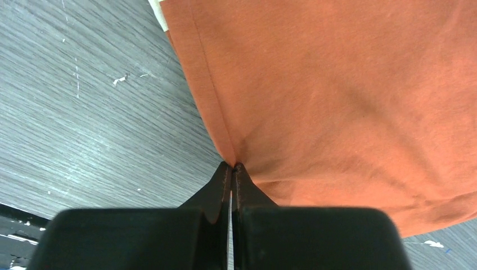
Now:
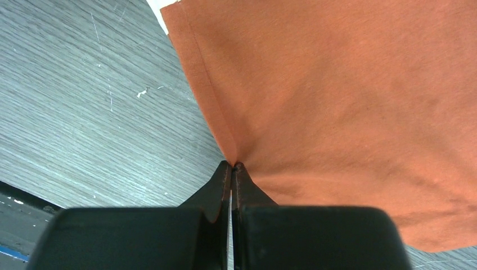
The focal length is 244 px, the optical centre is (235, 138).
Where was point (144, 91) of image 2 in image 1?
[122, 78]
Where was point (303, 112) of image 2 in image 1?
[299, 117]
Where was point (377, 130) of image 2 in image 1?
[362, 138]
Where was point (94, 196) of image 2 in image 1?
[49, 192]
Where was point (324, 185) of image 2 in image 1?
[304, 185]
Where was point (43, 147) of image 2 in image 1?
out of view
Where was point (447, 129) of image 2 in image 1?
[418, 140]
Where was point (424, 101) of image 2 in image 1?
[407, 114]
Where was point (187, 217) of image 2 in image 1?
on the gripper
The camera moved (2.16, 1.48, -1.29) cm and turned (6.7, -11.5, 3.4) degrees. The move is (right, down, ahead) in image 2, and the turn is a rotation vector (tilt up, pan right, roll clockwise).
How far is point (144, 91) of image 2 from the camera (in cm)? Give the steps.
In image 1: (122, 78)
Lens distortion: small
Without the rotation = (122, 78) rotated by (-6.7, 11.5, -3.4) degrees = (176, 115)
Shift in x = 176 - 144 = 32 px
Pixels from centre = 176 - 235 = -59 px
Depth = (focal length * move right - pixels from centre * move ahead) / shift = (244 * 2.16 - (-59) * (-1.29)) / 32 = (527.04 - 76.11) / 32 = 450.93 / 32 = 14.1 cm
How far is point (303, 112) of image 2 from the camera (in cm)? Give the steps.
In image 1: (299, 117)
Lens distortion: small
Without the rotation = (299, 117) rotated by (-6.7, 11.5, -3.4) degrees = (354, 140)
Shift in x = 354 - 303 = 51 px
Pixels from centre = 354 - 235 = 119 px
Depth = (focal length * move right - pixels from centre * move ahead) / shift = (244 * 2.16 - 119 * (-1.29)) / 51 = (527.04 - (-153.51)) / 51 = 680.55 / 51 = 13.3 cm
